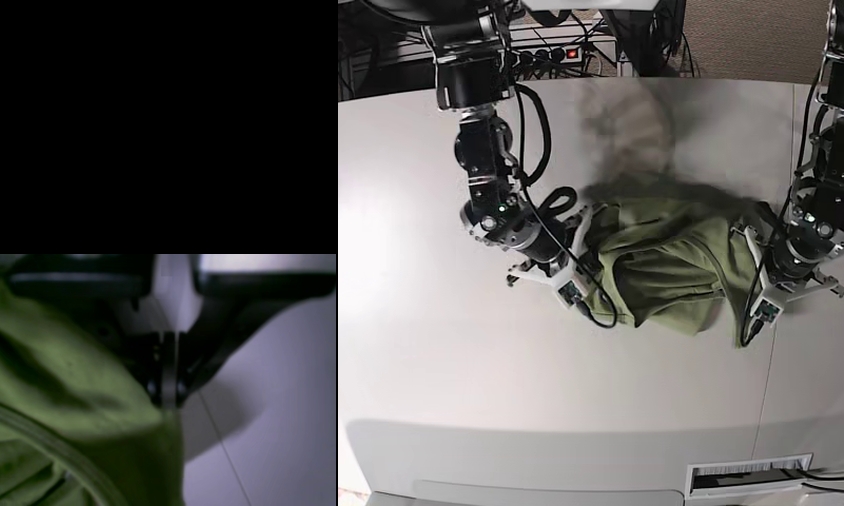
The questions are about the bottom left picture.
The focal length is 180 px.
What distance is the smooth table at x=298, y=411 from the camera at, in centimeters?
Looks like 18.8 cm.
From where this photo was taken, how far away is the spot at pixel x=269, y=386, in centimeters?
Approximately 17.7 cm.
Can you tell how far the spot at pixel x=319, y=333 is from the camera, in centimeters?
I'd estimate 20.3 cm.
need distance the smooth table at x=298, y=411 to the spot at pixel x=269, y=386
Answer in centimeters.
Approximately 4.4 cm.
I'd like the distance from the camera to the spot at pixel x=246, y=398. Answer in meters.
Somewhere near 0.168 m.
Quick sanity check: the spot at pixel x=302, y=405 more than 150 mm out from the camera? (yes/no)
yes
